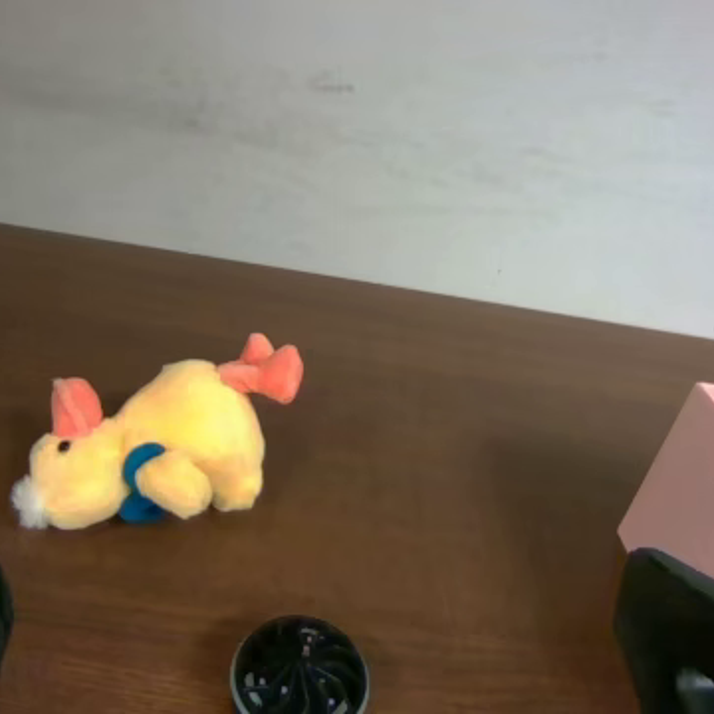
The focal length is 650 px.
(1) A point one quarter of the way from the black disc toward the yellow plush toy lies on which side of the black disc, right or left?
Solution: Left.
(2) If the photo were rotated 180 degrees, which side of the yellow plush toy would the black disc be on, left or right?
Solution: Left.
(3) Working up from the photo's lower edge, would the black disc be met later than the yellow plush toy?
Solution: No.
